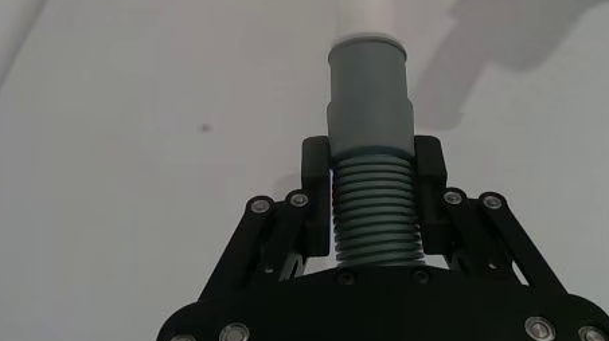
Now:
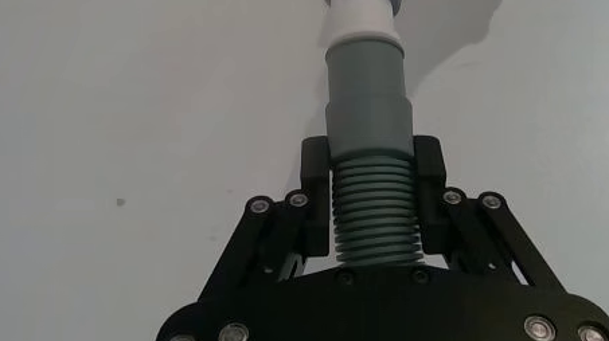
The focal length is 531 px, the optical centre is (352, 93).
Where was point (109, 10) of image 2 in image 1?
out of view
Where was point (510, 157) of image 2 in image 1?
[603, 147]
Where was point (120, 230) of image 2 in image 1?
[203, 156]
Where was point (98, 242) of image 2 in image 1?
[181, 164]
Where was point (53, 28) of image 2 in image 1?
out of view
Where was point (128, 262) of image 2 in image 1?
[207, 187]
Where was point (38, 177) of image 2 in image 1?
[132, 96]
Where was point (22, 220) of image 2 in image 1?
[112, 133]
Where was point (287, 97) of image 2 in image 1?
hidden
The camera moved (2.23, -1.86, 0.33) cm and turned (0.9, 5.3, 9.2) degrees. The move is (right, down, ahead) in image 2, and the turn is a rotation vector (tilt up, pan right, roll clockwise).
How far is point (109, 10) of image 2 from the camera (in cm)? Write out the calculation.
Match in image 1: out of view, so can't triangulate
Estimated depth: about 36.0 cm
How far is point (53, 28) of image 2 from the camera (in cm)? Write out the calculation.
Match in image 1: out of view, so can't triangulate
Estimated depth: about 36.7 cm
